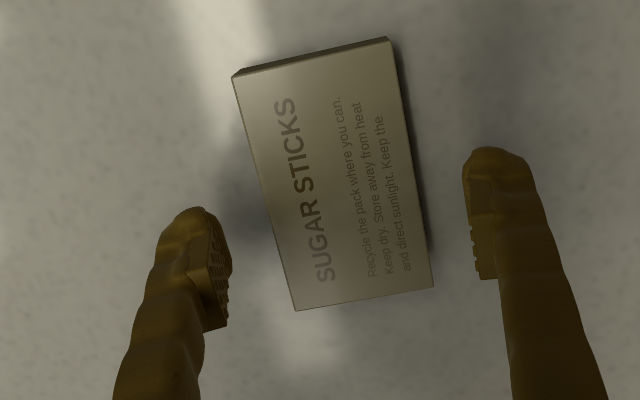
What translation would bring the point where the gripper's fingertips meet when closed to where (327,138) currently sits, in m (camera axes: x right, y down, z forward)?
(-0.005, -0.025, 0.004)

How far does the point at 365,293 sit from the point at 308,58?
82 mm

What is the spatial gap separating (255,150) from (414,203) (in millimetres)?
54

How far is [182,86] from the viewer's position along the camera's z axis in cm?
19.1

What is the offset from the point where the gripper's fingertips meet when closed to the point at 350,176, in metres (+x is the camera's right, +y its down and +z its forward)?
(0.003, -0.013, 0.008)

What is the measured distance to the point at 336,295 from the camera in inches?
7.76

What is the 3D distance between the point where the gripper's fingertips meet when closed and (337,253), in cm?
2.2

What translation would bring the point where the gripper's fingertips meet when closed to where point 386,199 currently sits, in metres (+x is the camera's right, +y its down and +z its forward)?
(0.015, -0.005, 0.011)

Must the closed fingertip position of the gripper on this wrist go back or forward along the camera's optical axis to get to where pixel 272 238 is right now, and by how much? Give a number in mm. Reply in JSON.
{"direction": "forward", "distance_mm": 37}

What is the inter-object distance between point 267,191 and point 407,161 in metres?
0.046

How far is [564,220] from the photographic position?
8.01 inches

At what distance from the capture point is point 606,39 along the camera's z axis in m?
0.181

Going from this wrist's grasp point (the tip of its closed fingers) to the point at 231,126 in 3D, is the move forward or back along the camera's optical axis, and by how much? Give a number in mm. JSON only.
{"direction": "forward", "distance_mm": 22}

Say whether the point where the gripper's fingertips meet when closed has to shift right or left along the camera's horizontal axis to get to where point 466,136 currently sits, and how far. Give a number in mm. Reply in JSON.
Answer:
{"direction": "right", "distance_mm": 44}

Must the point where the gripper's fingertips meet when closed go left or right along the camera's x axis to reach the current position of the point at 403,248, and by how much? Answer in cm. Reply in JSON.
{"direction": "right", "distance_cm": 2.1}

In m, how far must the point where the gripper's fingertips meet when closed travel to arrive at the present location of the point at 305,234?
0.021

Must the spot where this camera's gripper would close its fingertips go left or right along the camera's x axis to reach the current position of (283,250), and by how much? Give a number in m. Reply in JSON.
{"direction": "left", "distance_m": 0.019}

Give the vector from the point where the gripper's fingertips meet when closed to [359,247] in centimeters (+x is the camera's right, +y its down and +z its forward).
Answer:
(0.6, 1.1, 1.7)

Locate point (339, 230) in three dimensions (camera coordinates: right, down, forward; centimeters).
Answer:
(0.7, 1.0, 18.8)

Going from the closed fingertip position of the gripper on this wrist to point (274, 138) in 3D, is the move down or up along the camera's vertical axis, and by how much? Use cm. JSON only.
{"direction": "up", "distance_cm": 2.5}
